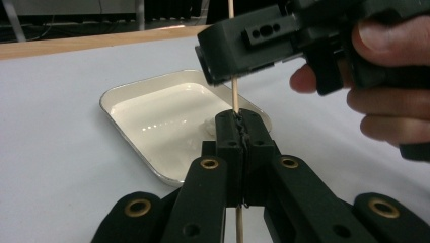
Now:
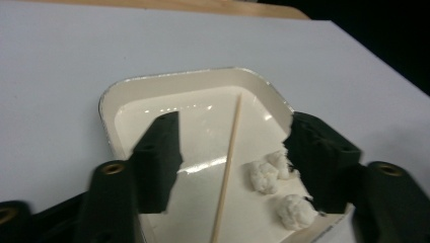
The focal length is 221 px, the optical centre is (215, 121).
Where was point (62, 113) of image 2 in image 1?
[76, 117]
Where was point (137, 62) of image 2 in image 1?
[116, 80]
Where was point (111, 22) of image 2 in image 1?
[89, 59]
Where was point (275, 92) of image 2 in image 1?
hidden
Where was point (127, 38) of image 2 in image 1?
[104, 67]
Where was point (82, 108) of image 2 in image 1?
[88, 112]
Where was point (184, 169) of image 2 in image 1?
[163, 132]
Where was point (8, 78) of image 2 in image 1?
[34, 104]
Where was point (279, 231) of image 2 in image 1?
hidden
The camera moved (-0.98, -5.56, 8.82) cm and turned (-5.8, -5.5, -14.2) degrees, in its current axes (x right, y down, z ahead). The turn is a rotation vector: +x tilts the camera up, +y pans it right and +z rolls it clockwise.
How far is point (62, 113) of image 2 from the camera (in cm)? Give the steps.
In image 1: (76, 117)
Lens distortion: small
Without the rotation = (76, 117) rotated by (5.8, 5.5, 14.2) degrees = (110, 65)
Parallax in x = 110 - 62 = 48 px
Pixels from centre = 110 - 215 = -105 px
Depth = (focal length * move right - pixels from centre * move ahead) / parallax = (221 * (-0.98) - (-105) * 8.82) / 48 = (-216.58 - (-926.1)) / 48 = 709.52 / 48 = 14.8 cm
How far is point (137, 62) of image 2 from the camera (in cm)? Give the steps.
In image 1: (116, 80)
Lens distortion: small
Without the rotation = (116, 80) rotated by (5.8, 5.5, 14.2) degrees = (153, 38)
Parallax in y = 38 - 62 = -24 px
Pixels from centre = 38 - 121 = -83 px
Depth = (focal length * move down - pixels from centre * move ahead) / parallax = (221 * (-5.56) - (-83) * 8.82) / (-24) = (-1228.76 - (-732.06)) / (-24) = -496.7 / (-24) = 20.7 cm
